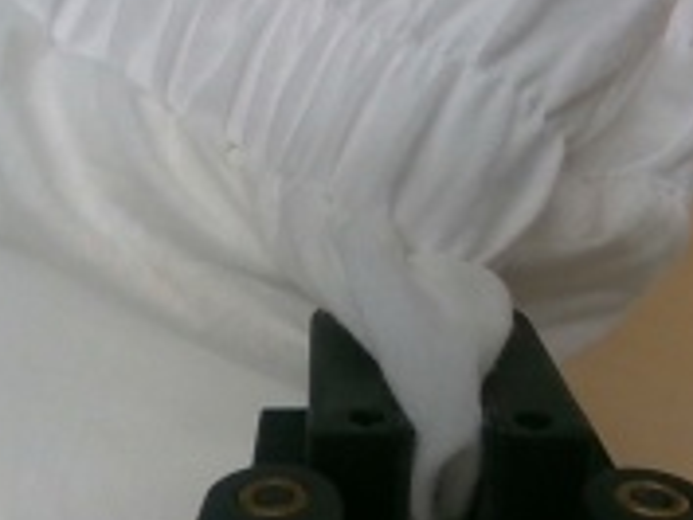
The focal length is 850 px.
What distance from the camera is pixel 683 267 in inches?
8.67

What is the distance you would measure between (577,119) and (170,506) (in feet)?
0.368

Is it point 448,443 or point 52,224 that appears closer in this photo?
point 448,443

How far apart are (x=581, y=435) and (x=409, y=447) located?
1.5cm

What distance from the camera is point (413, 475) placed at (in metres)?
0.079

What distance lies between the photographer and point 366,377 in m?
0.083

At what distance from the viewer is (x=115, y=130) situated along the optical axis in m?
0.107

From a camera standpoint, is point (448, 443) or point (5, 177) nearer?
point (448, 443)

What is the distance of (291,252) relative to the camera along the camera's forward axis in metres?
0.097

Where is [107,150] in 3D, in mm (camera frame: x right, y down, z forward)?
(-30, -14, 107)

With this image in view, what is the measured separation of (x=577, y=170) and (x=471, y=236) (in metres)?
0.018

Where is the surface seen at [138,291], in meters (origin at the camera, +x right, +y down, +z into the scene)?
(-0.027, 0.004, 0.110)

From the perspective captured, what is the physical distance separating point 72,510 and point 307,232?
0.338ft

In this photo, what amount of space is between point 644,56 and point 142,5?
0.064 metres

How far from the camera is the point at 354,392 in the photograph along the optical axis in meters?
0.079

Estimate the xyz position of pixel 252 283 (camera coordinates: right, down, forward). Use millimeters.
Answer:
(-11, 3, 103)

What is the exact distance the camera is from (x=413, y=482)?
7.9 centimetres

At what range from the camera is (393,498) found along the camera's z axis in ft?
0.241

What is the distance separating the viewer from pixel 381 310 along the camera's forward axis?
88 mm
